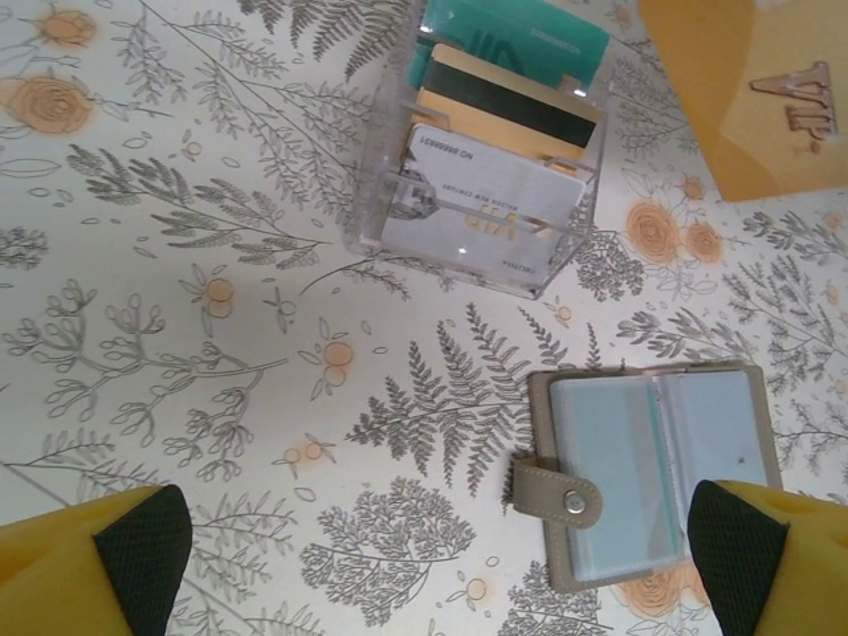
Vertical direction of the teal credit card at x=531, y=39 from the metal snap button in the frame: up
In image terms, to be aligned with the gripper, the teal credit card must travel to the left.
To line up with the gripper, the metal snap button should be shifted sideways, as seen in the image, to the left.
